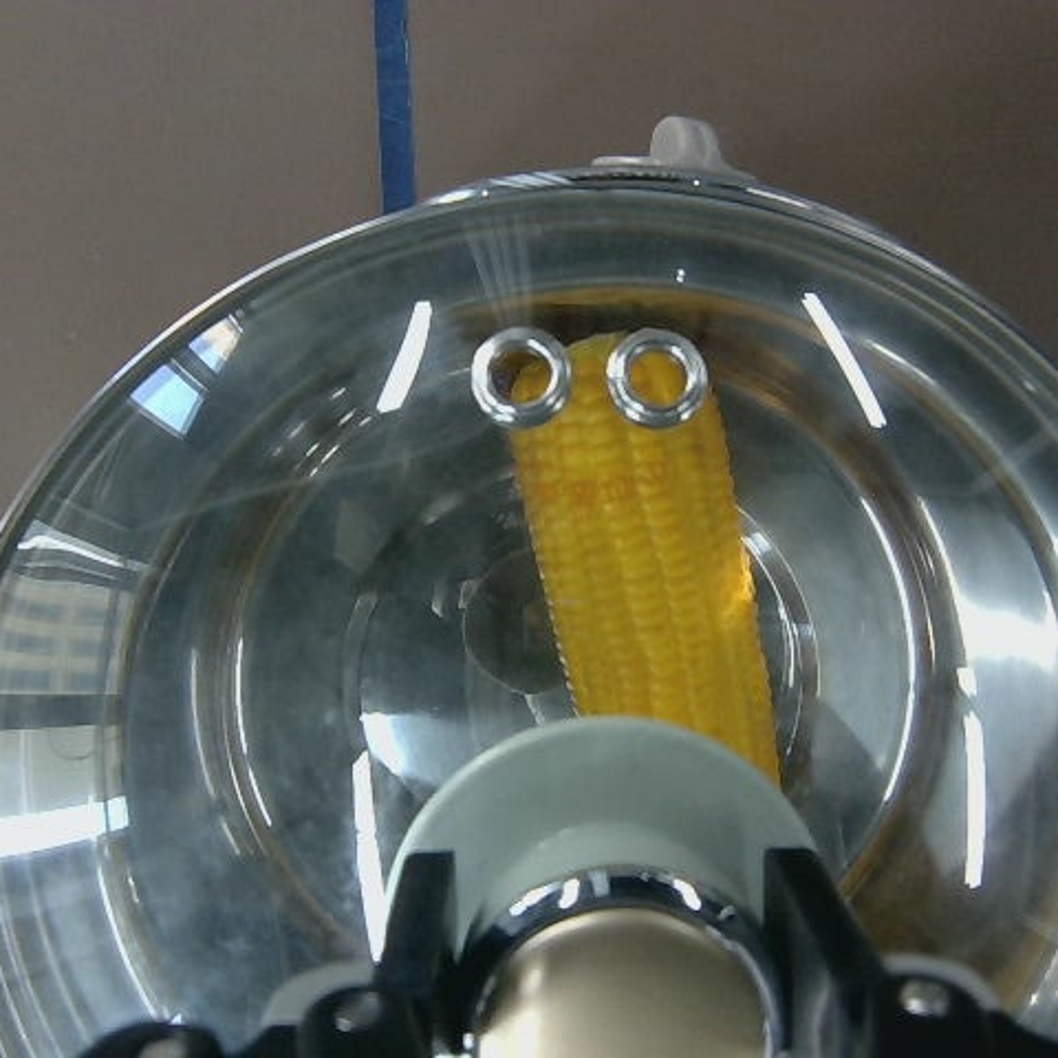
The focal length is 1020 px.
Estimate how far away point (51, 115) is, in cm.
30.3
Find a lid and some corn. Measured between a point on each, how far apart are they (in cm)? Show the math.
Lid: pixel (217, 662), depth ≈ 26.2 cm
Corn: pixel (649, 574), depth ≈ 23.0 cm
Offset across the image ≈ 11.0 cm
Depth offset = 26.2 − 23.0 = 3.2 cm
Distance = √(offset across the image² + depth offset²) = √(11.0² + 3.2²) = 11.5 cm
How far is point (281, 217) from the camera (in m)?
0.309
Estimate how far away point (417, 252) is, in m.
0.192
